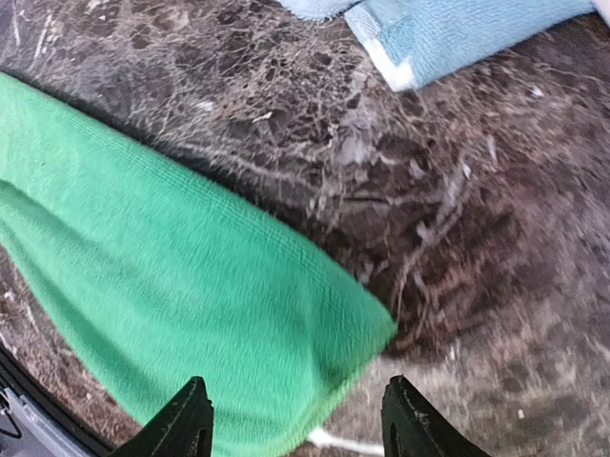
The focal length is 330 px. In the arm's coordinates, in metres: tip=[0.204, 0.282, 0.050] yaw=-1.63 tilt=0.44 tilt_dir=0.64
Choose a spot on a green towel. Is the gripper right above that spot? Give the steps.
Green towel: at (168, 281)
Where the gripper would land: (318, 355)
Error right in the image ≈ -0.074 m
Error up in the image ≈ 0.022 m
Image right, in the arm's axes = (cos(yaw), sin(yaw)) = (cos(-1.63), sin(-1.63)) = (-0.059, -0.998)
Image up, in the arm's axes = (-sin(yaw), cos(yaw)) = (0.998, -0.059)
Move = error right × image right + error up × image up = -0.074 × (-0.059, -0.998) + 0.022 × (0.998, -0.059) = (0.026, 0.073) m
New position = tip + move = (0.204, 0.282) + (0.026, 0.073) = (0.230, 0.355) m
Length of the move = √(0.026² + 0.073²) = 0.077 m
Lined up (within 0.02 m)? 0.077 ≥ 0.02, so no
